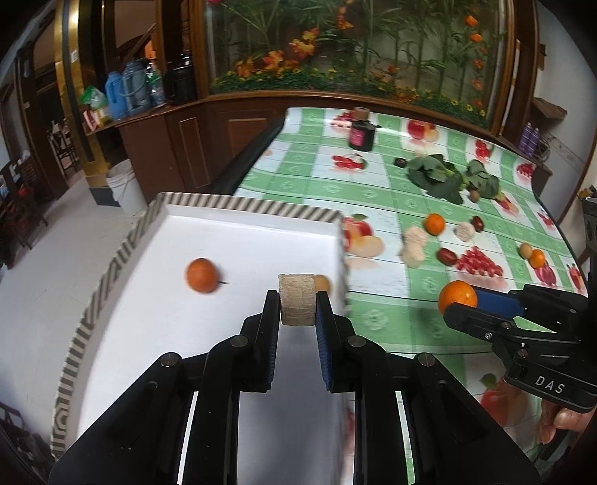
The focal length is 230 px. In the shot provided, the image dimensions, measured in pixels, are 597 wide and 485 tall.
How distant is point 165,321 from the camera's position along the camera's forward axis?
0.18 meters

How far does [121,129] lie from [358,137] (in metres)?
1.46

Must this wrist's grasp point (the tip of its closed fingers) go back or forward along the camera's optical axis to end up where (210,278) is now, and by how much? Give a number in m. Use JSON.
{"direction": "forward", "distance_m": 0.062}

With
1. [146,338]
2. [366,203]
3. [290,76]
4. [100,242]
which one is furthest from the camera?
[100,242]

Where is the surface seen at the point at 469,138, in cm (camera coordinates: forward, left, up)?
(43.5, -46.2, 28.1)

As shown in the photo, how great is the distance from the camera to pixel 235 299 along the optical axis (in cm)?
20.4

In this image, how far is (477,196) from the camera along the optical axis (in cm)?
33.0

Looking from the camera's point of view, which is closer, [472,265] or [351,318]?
[351,318]

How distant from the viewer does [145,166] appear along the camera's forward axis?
1235 mm

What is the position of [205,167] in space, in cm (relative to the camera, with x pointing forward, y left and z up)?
(137.9, 59.7, 50.6)

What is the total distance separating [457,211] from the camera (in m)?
0.32

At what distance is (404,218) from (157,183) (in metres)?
1.56

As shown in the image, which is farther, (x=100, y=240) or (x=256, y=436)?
(x=100, y=240)

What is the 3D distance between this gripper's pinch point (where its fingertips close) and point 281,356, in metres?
0.07

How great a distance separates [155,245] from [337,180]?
0.937ft

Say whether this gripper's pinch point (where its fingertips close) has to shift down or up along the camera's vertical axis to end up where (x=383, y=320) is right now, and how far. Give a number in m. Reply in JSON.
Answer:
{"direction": "down", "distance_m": 0.038}

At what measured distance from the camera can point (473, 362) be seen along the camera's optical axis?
0.15 m

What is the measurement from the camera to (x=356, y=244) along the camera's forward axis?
0.26m

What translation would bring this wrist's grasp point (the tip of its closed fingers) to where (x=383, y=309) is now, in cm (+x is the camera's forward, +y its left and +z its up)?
(7.6, -8.6, -2.9)

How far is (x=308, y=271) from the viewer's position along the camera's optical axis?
23.3cm

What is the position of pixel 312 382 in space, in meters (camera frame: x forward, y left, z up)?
(0.157, -0.013, -0.109)

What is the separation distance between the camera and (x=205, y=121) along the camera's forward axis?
1.16 m

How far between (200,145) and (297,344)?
4.628 feet

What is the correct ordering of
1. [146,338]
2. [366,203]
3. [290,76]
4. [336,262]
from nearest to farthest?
[146,338]
[336,262]
[366,203]
[290,76]

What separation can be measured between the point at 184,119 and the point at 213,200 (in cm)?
118.9

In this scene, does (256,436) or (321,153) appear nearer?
(256,436)

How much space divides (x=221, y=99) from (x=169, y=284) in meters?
1.23
